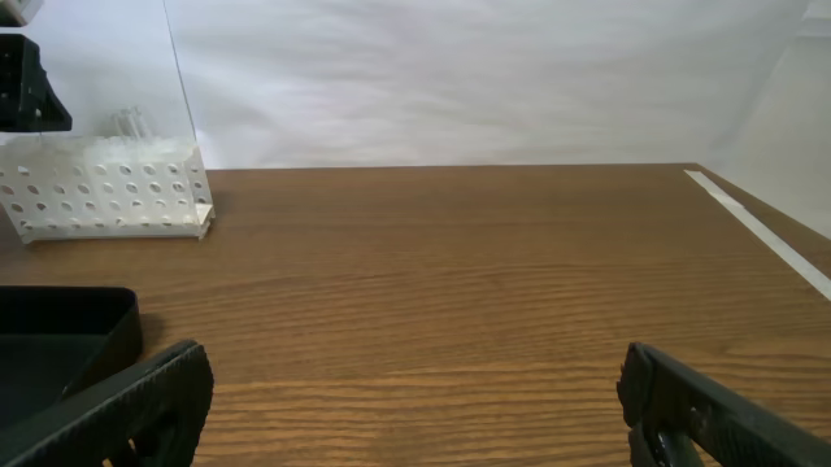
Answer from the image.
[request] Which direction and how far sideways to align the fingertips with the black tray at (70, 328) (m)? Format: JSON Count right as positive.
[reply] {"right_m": -0.268}
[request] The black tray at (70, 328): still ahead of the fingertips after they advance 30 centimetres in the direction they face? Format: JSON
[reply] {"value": false}
